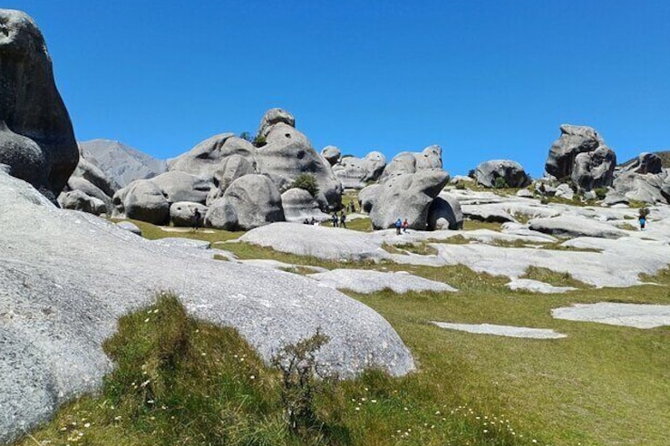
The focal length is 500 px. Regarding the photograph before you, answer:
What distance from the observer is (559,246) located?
55940 mm

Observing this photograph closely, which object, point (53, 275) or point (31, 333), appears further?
point (53, 275)

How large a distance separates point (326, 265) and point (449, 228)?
35.5 m

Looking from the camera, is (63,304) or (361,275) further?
(361,275)

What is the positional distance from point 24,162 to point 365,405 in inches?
1156

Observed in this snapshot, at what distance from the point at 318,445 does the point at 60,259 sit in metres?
9.70

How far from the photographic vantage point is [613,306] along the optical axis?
30.6 meters

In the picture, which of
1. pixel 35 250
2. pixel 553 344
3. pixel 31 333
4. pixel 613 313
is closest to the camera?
pixel 31 333

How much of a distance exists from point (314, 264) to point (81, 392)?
1372 inches

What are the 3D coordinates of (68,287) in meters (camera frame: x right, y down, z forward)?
(-6.27, 1.52, 11.73)

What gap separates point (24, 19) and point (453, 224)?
5899 cm

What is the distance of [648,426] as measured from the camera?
1312 cm

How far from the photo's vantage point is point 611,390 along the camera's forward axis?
51.4 ft

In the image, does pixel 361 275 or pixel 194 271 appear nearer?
pixel 194 271

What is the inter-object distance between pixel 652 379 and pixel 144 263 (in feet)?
58.2

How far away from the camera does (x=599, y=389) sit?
1556 cm

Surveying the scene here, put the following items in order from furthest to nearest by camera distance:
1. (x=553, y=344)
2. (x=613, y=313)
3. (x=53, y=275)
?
(x=613, y=313) → (x=553, y=344) → (x=53, y=275)

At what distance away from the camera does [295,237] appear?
47759 mm

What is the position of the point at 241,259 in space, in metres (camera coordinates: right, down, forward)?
(-7.31, 2.87, 38.98)

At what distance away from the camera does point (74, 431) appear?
817cm

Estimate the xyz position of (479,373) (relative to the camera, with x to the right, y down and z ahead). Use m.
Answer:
(4.56, 4.74, 15.81)

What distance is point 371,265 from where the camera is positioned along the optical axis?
44984 millimetres

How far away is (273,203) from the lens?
73343 mm
